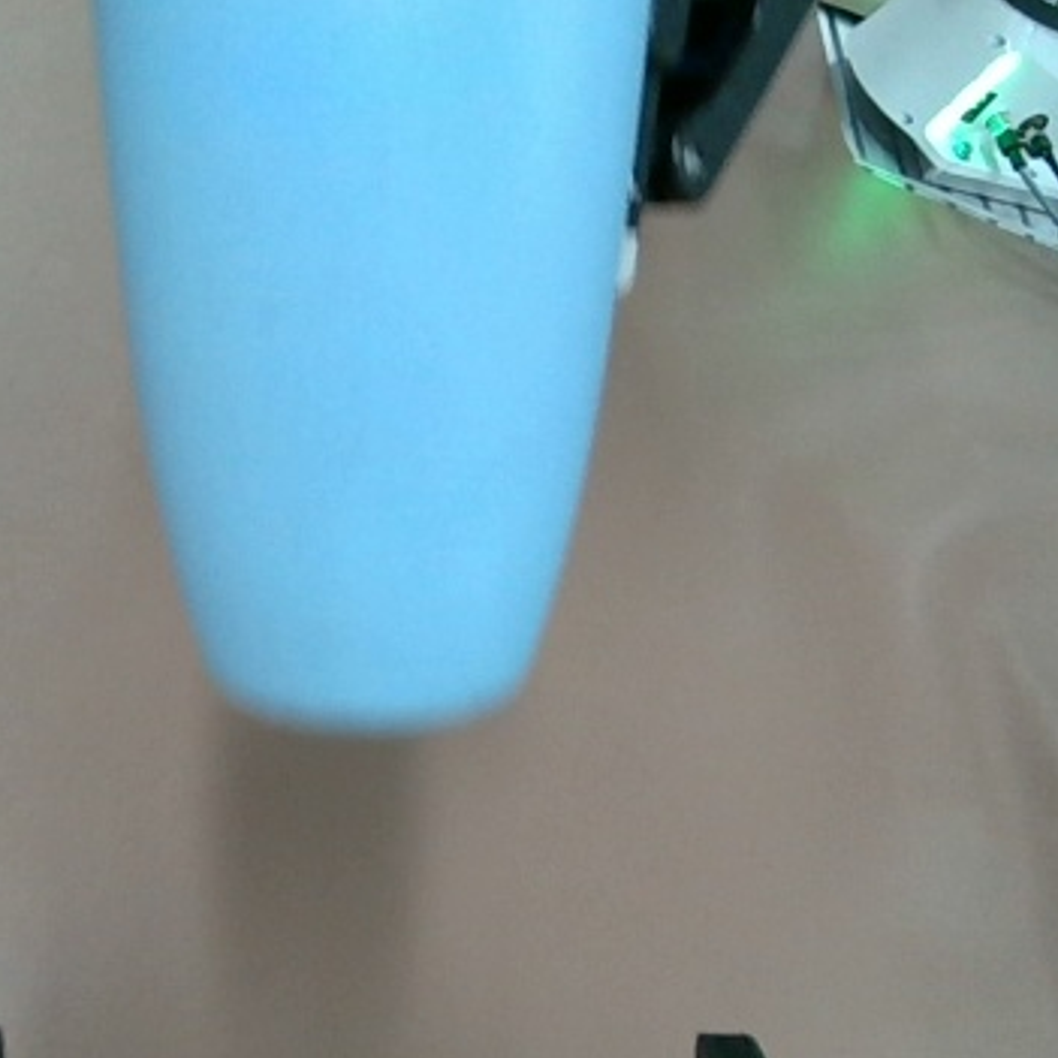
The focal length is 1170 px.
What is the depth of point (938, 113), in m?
0.884
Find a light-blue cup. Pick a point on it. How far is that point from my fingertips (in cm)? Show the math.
Where the fingertips would meet: at (355, 1054), depth ≈ 16.4 cm
Light-blue cup: at (369, 79), depth ≈ 17.2 cm
Forward = object depth - fingertip depth = 17.2 - 16.4 = 0.8 cm
Right of the fingertips ≈ 0.2 cm
Down from the fingertips ≈ -14.1 cm
Distance = √(forward² + right² + down²) = √(0.8² + 0.2² + (-14.1)²) = 14.1 cm
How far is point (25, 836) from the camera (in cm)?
41.5
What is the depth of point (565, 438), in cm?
20.9
